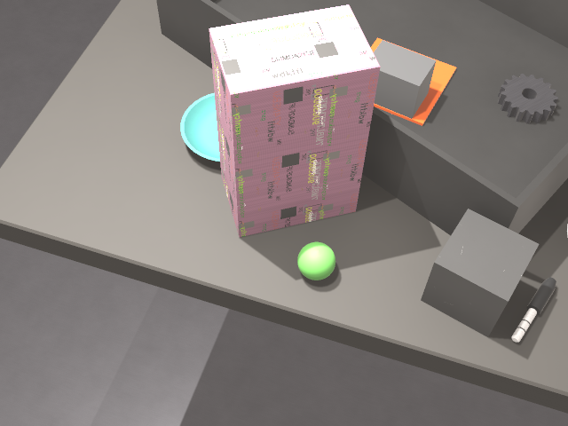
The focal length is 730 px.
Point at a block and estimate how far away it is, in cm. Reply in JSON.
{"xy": [477, 272], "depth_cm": 49.3}
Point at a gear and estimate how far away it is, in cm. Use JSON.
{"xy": [527, 98], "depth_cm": 64.3}
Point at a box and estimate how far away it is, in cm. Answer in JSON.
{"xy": [293, 115], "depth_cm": 47.2}
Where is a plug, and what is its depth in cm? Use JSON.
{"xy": [535, 307], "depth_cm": 52.9}
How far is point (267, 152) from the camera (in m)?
0.49
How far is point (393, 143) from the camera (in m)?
0.55
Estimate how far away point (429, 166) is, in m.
0.54
